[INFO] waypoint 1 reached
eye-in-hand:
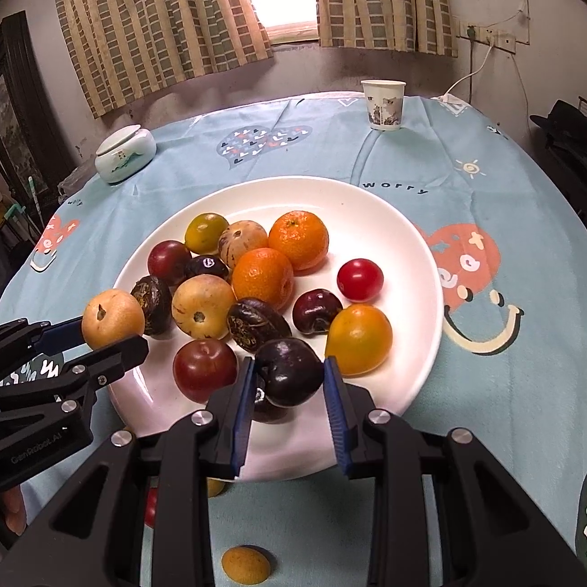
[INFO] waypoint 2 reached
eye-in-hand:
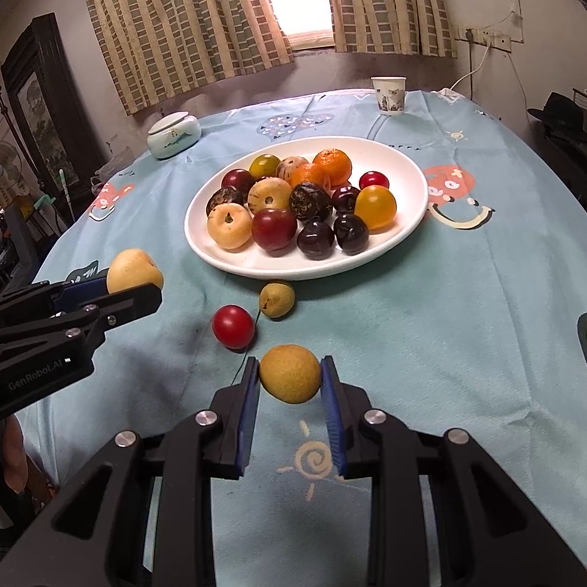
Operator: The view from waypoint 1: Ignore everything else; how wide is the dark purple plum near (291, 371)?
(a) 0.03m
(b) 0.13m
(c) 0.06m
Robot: a
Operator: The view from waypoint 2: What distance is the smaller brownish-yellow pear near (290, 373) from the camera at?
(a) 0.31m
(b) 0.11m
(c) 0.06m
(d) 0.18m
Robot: b
